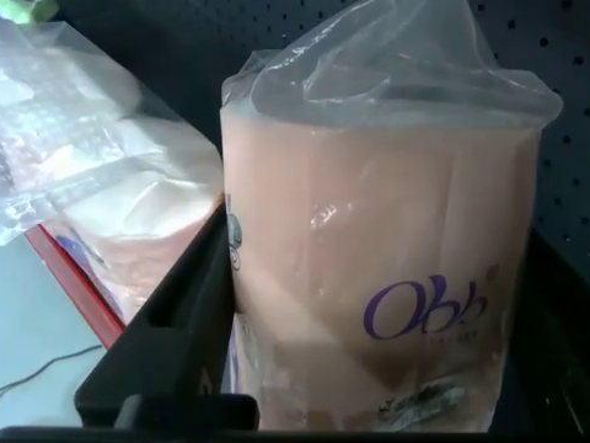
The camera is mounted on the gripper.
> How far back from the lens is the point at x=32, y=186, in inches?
7.4 inches
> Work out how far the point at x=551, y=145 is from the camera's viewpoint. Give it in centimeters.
29.8 centimeters
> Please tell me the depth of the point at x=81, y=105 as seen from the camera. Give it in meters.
0.211 meters
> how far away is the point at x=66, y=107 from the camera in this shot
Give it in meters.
0.205 meters
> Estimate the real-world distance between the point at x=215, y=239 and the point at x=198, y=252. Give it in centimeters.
0.7 centimeters
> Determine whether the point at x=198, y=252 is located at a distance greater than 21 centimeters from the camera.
No
